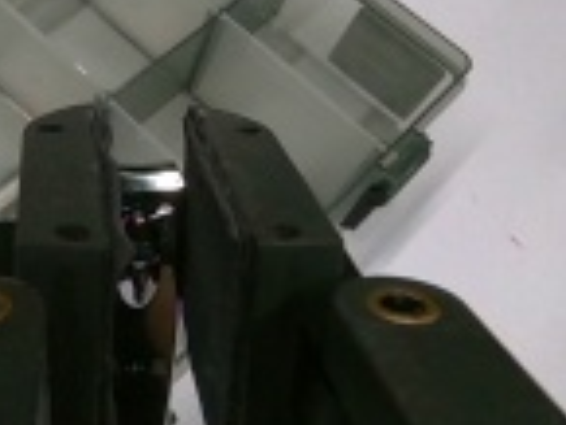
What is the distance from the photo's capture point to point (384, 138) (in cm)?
25.1

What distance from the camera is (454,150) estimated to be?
31.1cm

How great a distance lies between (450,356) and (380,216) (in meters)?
0.235

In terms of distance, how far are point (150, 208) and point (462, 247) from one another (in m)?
0.224

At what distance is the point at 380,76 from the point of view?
0.960 ft

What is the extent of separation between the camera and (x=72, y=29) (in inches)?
11.06

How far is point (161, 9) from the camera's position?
26.7 cm

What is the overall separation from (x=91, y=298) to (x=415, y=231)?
0.771ft

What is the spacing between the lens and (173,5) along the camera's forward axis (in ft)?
0.863

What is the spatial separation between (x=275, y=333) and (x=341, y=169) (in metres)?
0.198

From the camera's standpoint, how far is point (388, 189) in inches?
10.11

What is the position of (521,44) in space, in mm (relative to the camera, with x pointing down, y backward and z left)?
(-64, -345, -87)

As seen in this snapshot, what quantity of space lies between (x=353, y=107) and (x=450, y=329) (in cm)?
24.6

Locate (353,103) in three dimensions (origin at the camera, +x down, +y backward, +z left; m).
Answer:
(-0.038, -0.301, -0.022)

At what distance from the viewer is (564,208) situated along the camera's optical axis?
31.5 centimetres

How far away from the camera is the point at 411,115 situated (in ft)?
0.869

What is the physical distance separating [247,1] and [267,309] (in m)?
0.212

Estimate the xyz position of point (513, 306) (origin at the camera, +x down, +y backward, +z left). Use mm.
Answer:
(29, -290, -70)
